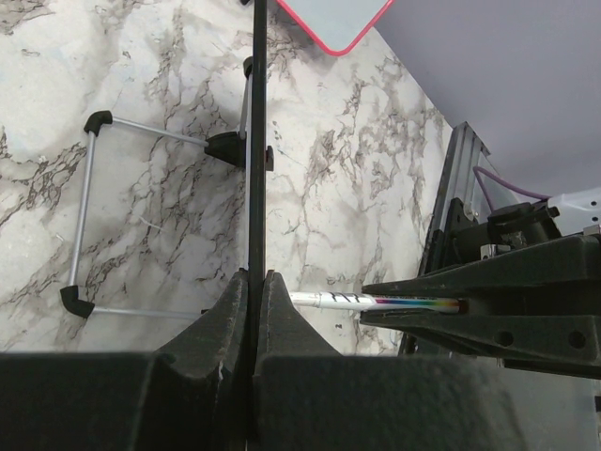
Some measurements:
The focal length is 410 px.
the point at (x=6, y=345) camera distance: 233 mm
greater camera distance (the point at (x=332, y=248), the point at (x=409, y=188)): the point at (x=409, y=188)
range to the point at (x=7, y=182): 260 mm
